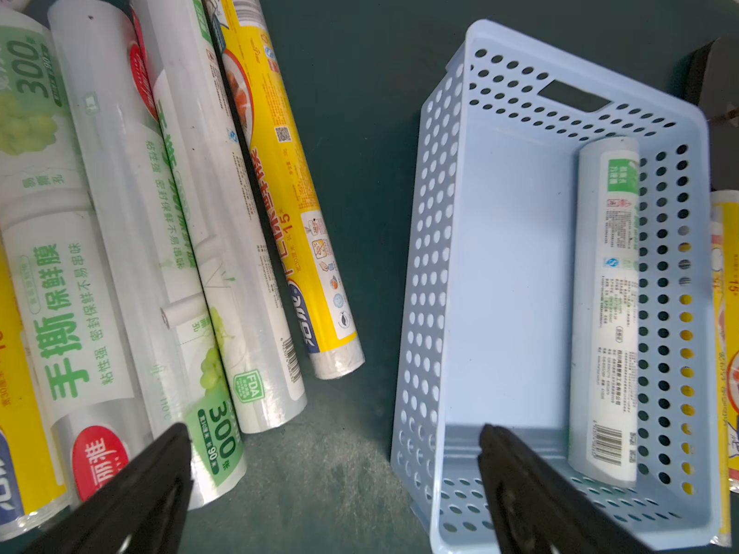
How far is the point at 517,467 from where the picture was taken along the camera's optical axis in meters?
0.082

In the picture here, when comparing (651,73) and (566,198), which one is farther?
(651,73)

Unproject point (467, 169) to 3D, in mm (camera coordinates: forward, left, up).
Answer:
(311, -94, 99)

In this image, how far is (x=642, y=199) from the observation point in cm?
34.0

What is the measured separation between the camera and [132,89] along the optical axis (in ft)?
0.592

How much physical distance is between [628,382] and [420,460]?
0.212 meters

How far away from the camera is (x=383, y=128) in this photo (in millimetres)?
286

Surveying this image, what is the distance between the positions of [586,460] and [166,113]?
1.380ft

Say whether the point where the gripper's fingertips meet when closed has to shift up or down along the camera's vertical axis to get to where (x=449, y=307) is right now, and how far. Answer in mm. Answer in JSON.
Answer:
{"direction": "up", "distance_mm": 31}

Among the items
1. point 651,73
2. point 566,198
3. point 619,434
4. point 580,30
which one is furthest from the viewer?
point 651,73

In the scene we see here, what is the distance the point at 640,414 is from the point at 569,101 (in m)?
0.288

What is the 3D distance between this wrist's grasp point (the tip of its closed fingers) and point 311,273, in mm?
136

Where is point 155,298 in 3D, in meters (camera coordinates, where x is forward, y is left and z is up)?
(0.174, 0.128, -0.012)

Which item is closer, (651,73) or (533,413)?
(533,413)

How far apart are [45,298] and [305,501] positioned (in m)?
0.217

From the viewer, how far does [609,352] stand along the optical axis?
29.8 cm

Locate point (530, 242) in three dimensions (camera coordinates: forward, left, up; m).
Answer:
(0.331, -0.162, 0.034)

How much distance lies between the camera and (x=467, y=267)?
0.304m

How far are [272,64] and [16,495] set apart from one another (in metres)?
0.292

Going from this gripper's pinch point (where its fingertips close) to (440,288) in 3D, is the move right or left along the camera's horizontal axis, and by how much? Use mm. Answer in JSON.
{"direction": "right", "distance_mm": 56}

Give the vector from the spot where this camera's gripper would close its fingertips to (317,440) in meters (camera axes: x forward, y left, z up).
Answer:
(0.152, 0.034, -0.074)

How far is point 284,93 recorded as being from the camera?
0.738ft

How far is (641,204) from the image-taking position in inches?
13.51

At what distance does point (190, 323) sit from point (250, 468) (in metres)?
0.120

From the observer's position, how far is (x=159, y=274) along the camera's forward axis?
17.6 cm

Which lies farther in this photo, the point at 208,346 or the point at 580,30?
the point at 580,30

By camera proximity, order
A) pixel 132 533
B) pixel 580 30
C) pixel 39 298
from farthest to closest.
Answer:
pixel 580 30 > pixel 39 298 > pixel 132 533
